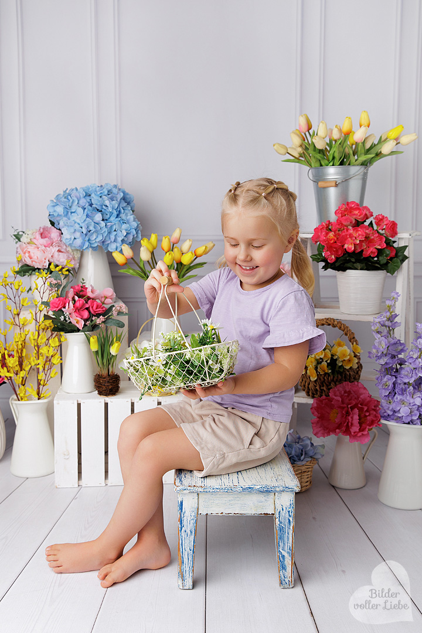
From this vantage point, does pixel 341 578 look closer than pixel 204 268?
Yes

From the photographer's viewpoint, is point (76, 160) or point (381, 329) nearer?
point (381, 329)

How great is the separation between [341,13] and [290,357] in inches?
82.1

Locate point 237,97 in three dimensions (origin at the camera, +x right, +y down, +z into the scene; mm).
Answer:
(131, -1106, 2588)

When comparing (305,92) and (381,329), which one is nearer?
(381,329)

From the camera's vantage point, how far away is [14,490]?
1.89m

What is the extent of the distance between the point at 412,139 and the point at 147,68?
1342 mm

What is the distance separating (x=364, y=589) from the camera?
1333mm

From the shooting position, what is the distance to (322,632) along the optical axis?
117cm

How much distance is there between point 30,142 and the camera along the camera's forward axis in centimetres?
260

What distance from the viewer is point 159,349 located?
3.99 ft

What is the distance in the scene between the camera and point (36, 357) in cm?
210

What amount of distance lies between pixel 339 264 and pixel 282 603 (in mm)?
1220

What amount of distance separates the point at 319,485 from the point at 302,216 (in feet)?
4.52

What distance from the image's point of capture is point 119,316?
2.24 meters

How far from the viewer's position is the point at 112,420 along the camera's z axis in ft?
6.47

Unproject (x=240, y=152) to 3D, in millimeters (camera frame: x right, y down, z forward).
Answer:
(151, -839, 2619)

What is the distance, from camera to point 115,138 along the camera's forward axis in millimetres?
2602

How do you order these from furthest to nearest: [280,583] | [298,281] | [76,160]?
[76,160] > [298,281] > [280,583]

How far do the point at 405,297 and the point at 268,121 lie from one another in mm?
1149

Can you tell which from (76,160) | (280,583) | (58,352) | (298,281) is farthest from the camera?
(76,160)

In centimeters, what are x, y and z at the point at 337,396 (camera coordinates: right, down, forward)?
(46, 29, 188)

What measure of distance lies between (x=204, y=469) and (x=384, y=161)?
202 centimetres
